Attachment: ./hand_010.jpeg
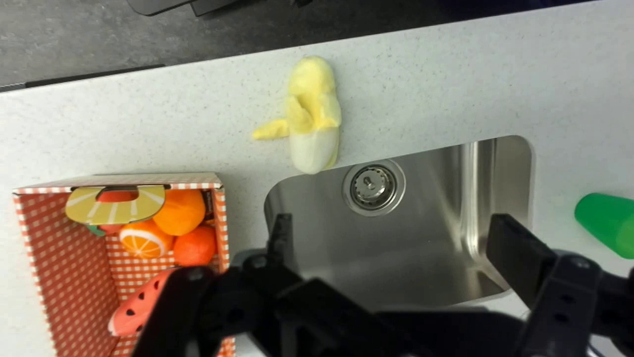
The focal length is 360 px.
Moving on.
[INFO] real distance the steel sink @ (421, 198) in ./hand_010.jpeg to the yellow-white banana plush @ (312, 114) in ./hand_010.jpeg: 14.1 inches
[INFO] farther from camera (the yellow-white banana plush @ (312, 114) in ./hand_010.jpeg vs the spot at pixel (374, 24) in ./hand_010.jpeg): the spot at pixel (374, 24) in ./hand_010.jpeg
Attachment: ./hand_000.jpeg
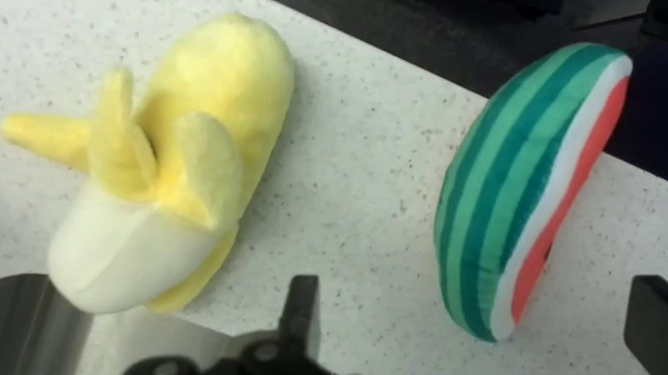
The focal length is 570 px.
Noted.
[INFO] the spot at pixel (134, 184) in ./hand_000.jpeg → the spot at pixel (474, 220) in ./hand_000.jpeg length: 4.7 inches
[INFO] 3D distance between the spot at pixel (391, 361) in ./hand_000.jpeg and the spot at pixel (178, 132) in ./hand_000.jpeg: 6.5 inches
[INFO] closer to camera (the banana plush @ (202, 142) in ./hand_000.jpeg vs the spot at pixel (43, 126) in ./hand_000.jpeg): the banana plush @ (202, 142) in ./hand_000.jpeg
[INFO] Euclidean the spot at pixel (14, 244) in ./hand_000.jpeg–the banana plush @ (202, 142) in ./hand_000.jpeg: 5.6 inches
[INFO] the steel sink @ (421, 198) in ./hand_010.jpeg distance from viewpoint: 26.1 inches
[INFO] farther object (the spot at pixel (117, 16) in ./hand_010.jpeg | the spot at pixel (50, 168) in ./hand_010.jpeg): the spot at pixel (117, 16) in ./hand_010.jpeg
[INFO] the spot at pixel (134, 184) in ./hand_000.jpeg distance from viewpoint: 8.0 inches
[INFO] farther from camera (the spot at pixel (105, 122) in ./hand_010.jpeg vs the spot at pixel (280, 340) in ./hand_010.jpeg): the spot at pixel (105, 122) in ./hand_010.jpeg
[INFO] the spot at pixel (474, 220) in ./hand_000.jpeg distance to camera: 8.0 inches
